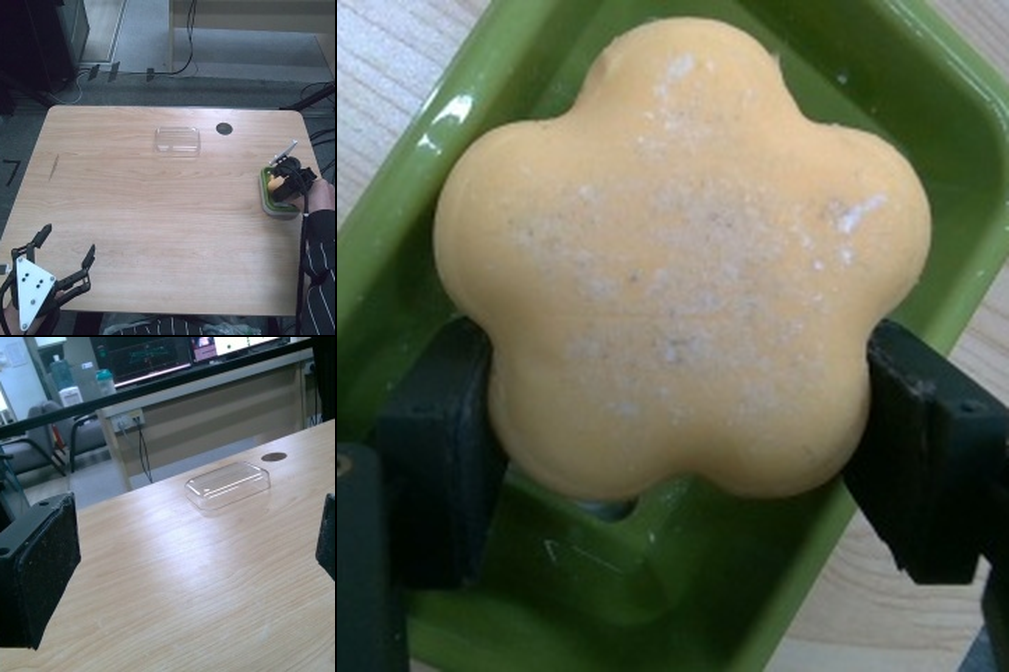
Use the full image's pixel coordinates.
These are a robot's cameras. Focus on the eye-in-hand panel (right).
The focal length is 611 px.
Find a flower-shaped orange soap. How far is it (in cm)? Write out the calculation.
Position in the image: (682, 253)
Edge pixels: (484, 135), (862, 429)
Size in pixels = sqrt((862 - 484)**2 + (429 - 135)**2) = 479 px
True size ~ 6.0 cm
Distance from the camera = focal length * true size / size in pixels = 611 * 6.0 / 479 = 7.7 cm
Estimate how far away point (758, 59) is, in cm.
7.3
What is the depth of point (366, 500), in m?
0.062
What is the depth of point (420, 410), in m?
0.069
